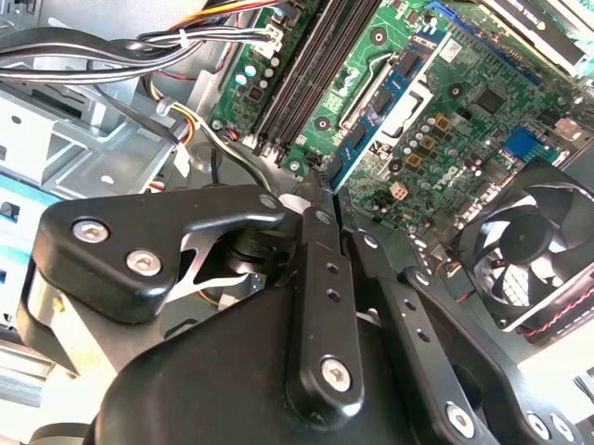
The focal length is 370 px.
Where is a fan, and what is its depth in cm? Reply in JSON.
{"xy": [534, 245], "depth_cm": 23.4}
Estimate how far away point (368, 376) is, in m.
0.077
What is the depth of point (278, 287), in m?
0.092
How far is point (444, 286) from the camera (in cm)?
32.7
